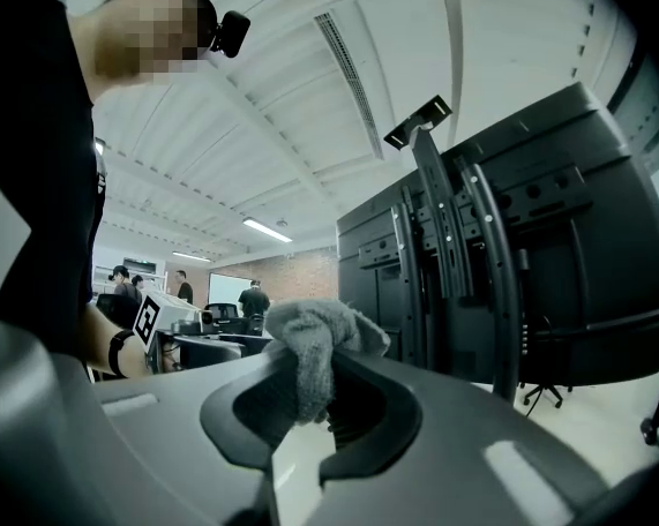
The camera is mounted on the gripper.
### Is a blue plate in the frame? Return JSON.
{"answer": false}

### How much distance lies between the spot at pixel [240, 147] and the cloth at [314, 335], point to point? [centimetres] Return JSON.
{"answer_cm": 234}

